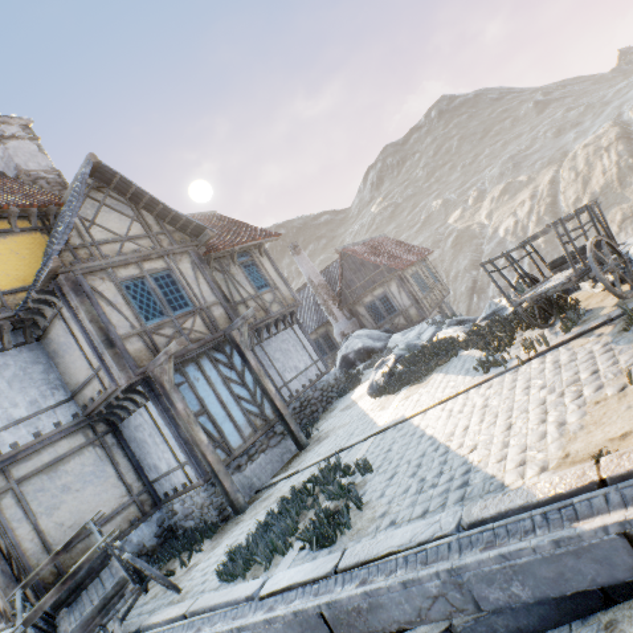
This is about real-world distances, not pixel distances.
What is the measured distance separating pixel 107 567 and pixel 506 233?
54.2m

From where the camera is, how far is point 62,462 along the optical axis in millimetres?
10920

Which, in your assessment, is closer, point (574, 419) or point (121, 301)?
point (574, 419)

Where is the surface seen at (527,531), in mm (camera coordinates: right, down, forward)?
(1816, 1818, 3675)

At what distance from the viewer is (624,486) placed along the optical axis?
329cm

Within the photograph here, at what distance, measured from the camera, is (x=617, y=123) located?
4862 centimetres

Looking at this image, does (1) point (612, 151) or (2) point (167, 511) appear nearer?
(2) point (167, 511)

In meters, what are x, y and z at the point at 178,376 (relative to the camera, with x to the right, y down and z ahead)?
(-3.53, 1.49, 11.50)

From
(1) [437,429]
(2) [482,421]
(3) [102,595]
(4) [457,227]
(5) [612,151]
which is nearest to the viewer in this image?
(2) [482,421]

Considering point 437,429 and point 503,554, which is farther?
point 437,429

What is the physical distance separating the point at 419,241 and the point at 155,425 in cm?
6829

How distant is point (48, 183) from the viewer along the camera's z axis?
15003mm

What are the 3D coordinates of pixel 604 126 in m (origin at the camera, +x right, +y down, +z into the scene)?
(38.35, -25.30, 51.31)

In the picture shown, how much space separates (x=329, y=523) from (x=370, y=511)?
685 millimetres

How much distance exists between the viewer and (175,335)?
11759 mm

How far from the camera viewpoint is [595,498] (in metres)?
3.41

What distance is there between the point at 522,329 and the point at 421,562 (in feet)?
20.6

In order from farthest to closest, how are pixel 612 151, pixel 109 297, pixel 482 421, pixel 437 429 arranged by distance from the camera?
1. pixel 612 151
2. pixel 109 297
3. pixel 437 429
4. pixel 482 421

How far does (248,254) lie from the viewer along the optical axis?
668 inches

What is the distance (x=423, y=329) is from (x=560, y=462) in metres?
13.3

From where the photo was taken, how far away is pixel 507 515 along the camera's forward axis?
12.8 ft

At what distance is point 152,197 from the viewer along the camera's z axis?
12.7 meters

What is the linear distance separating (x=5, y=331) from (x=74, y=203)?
351 centimetres
